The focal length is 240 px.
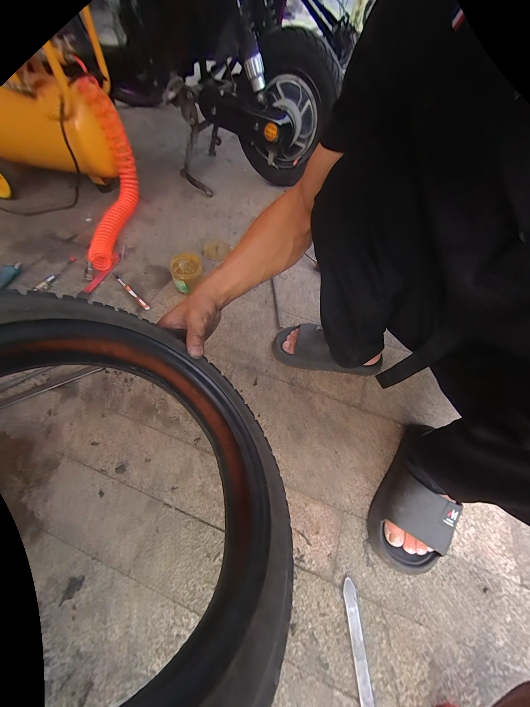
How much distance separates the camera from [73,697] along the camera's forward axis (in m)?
0.302

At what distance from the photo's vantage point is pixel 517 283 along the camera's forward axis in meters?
0.177

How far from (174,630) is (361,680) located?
0.265 metres

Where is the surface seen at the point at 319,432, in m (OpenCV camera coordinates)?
(0.114, 0.166, 0.496)

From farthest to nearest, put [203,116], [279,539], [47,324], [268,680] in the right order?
[203,116]
[279,539]
[47,324]
[268,680]

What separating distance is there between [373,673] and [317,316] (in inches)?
25.17

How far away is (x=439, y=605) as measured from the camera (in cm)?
36.8

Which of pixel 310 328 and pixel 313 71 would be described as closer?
pixel 310 328

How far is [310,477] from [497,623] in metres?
0.334

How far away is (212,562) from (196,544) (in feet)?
0.120

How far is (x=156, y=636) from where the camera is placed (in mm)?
334

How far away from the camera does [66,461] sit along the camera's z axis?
434 mm

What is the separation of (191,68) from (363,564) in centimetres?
164.1

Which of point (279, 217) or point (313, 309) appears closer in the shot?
point (279, 217)

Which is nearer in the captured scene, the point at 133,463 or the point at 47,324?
the point at 47,324

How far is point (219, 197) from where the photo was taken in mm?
945

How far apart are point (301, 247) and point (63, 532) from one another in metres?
0.599

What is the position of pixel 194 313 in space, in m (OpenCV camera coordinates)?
(-0.097, -0.056, 0.328)

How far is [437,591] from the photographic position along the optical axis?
14.80 inches

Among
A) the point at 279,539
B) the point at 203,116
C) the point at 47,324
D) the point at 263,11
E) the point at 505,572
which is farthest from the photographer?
the point at 203,116

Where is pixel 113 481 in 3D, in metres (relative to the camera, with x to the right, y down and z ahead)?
(-0.272, 0.230, 0.424)

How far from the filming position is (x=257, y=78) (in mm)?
733

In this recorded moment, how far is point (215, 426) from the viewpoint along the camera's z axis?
1.161 feet
